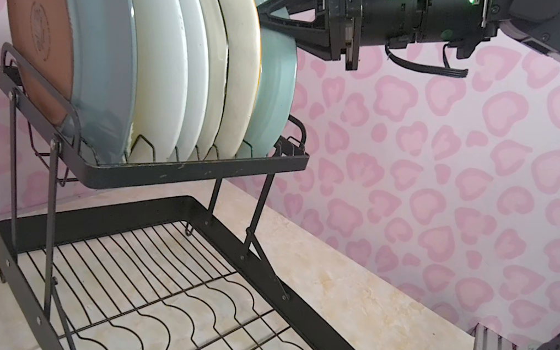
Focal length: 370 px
the point at column 252, row 100 observed depth	341 millimeters
point-to-point distance the point at column 481, row 313–the point at column 375, row 114	444 millimeters
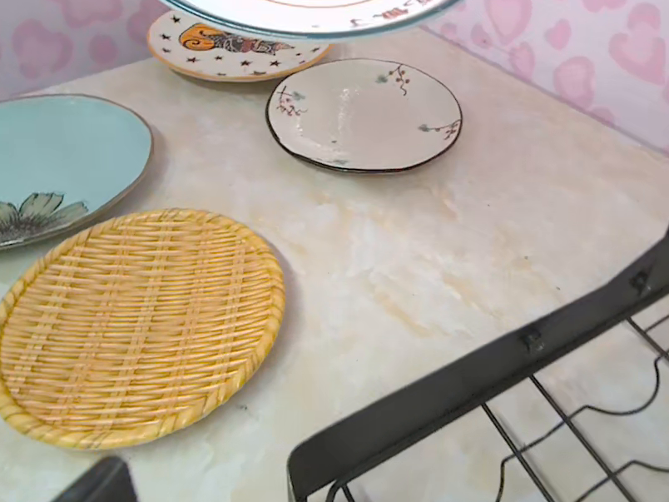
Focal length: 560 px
the point at column 608, row 251 observed depth	446 millimeters
point-to-point distance the point at column 527, row 275–the point at column 290, row 370	190 millimeters
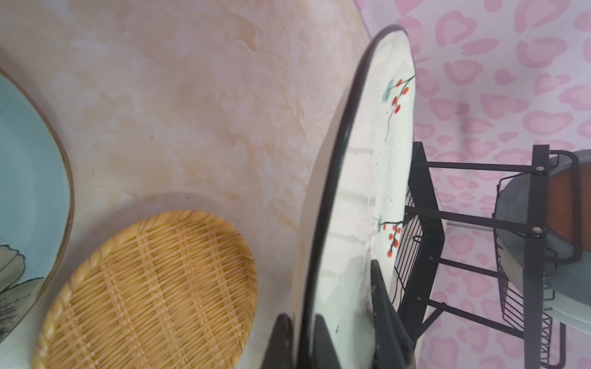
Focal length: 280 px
the point at column 454, row 99 observed depth	576 millimeters
point-to-point distance the point at column 202, row 292–the point at column 473, row 105	598 millimeters
